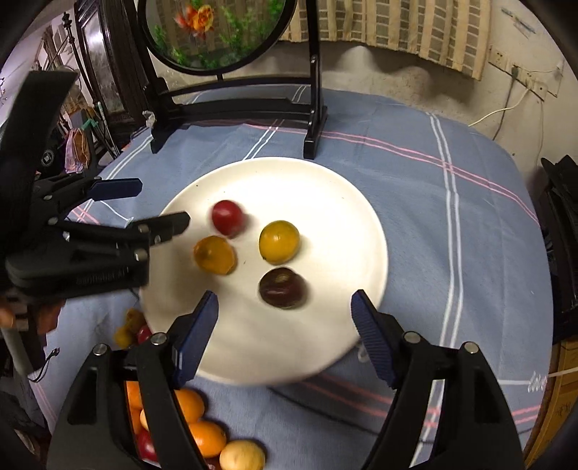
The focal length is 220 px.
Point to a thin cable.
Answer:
(328, 417)

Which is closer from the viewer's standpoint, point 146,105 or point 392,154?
point 392,154

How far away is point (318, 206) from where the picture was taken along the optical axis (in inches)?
9.86

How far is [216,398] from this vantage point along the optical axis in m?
0.16

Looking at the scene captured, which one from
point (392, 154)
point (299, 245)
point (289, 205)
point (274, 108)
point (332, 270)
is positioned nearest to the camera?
point (332, 270)

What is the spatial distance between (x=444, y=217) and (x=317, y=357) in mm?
220

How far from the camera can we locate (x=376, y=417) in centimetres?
13.3

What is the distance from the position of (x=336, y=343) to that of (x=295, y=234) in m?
0.10

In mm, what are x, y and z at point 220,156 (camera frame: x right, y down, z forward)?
(-109, -132, 341)

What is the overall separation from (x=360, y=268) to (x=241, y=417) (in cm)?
17.9

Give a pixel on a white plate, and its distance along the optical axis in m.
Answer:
(289,180), 0.271 m

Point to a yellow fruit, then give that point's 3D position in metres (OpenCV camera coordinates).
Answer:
(279,242), at (-0.006, 0.005, 0.201)

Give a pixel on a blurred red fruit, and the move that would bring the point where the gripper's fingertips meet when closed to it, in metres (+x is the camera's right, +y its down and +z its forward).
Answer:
[228,217], offset (-0.060, -0.055, 0.090)

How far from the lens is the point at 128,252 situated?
92 millimetres

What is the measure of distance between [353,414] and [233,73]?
1311 mm

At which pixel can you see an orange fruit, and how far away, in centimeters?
(215, 255), 20.3 centimeters

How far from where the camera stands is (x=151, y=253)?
0.22 m

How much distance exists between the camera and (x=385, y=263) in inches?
7.14

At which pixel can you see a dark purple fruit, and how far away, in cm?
[283,288], 18.6 cm

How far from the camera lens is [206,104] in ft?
1.21

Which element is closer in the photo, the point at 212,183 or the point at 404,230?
the point at 404,230

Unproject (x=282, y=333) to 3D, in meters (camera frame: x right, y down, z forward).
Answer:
(-0.003, 0.086, 0.185)

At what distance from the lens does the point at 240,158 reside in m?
0.34
